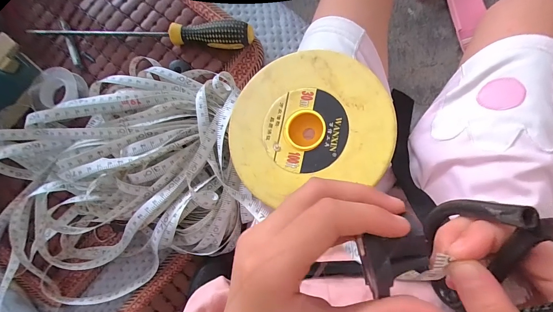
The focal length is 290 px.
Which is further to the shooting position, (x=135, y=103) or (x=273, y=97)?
(x=135, y=103)

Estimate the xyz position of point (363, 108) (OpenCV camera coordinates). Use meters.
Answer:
(0.075, -0.041, 0.249)

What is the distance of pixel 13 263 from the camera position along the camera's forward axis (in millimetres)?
373

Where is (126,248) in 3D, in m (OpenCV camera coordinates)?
(-0.181, 0.112, 0.345)

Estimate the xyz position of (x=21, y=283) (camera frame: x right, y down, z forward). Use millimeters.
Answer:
(-336, 167, 377)

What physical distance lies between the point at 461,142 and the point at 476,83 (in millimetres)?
69

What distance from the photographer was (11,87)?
13.57 inches

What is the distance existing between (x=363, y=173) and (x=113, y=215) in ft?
0.879

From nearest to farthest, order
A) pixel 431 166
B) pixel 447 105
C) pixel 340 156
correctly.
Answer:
pixel 340 156 < pixel 431 166 < pixel 447 105

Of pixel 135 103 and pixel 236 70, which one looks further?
pixel 236 70

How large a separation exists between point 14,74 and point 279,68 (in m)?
0.318

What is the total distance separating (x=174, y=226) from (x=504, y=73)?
37.2cm

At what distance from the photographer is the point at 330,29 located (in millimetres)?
294

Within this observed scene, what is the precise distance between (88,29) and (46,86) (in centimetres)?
9.0

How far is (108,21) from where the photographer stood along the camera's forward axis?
1.215 ft

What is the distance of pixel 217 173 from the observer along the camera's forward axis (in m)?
0.296

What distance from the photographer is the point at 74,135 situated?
12.82 inches

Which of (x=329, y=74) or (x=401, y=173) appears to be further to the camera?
(x=401, y=173)

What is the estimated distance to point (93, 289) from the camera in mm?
382

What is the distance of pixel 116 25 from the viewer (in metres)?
0.369

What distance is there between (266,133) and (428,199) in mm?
164

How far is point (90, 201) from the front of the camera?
32.6 centimetres

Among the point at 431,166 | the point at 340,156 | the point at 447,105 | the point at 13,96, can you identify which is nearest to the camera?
the point at 340,156
